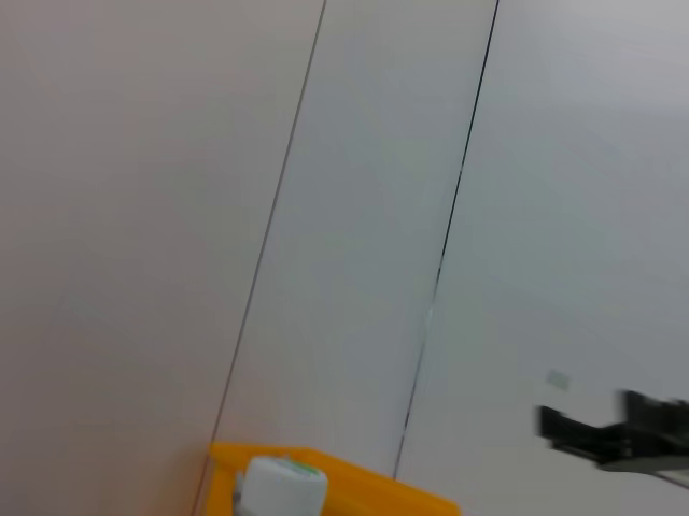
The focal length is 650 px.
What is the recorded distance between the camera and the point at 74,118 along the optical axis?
45.5 cm

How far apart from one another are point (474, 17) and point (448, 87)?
13.1cm

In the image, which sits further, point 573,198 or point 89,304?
point 573,198

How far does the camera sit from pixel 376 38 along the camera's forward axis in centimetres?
77.1

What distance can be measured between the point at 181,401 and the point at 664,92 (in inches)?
29.57

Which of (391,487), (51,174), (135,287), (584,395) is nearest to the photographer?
(51,174)

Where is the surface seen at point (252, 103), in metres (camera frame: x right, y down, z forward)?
(-0.078, -0.145, 0.604)

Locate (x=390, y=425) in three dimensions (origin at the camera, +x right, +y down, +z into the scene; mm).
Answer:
(74, 231, 921)

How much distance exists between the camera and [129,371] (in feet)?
1.717

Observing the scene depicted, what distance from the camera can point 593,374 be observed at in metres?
0.859

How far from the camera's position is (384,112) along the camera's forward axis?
2.649 ft

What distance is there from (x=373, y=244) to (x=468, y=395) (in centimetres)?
27.4

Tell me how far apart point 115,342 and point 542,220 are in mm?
642

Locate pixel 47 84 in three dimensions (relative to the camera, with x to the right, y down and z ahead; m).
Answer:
(-0.190, -0.116, 0.435)

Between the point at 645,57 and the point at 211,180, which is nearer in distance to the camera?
the point at 211,180

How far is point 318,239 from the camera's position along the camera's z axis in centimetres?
72.1

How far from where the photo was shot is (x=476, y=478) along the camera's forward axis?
2.940 feet

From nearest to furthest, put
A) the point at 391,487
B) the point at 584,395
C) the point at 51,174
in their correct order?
the point at 51,174 < the point at 391,487 < the point at 584,395

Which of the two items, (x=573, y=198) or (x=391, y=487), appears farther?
(x=573, y=198)

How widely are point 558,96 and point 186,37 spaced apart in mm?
628

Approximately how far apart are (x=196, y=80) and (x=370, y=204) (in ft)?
1.041

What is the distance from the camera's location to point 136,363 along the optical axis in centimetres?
52.8

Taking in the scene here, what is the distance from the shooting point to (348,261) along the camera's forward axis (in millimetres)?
780
